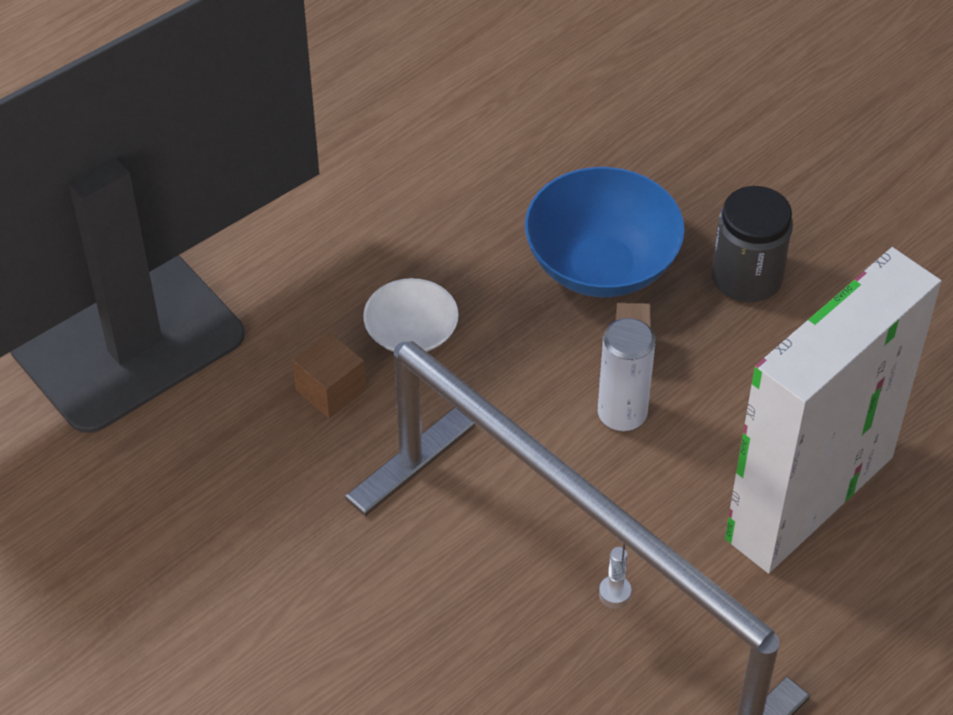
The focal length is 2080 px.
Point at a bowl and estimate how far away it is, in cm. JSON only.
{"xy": [603, 230], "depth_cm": 237.3}
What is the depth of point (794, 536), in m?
2.09
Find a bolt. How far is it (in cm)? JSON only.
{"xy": [615, 582], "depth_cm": 198.0}
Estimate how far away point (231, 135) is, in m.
2.17
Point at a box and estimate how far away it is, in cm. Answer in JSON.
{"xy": [829, 407], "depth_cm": 193.1}
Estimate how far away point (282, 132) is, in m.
2.22
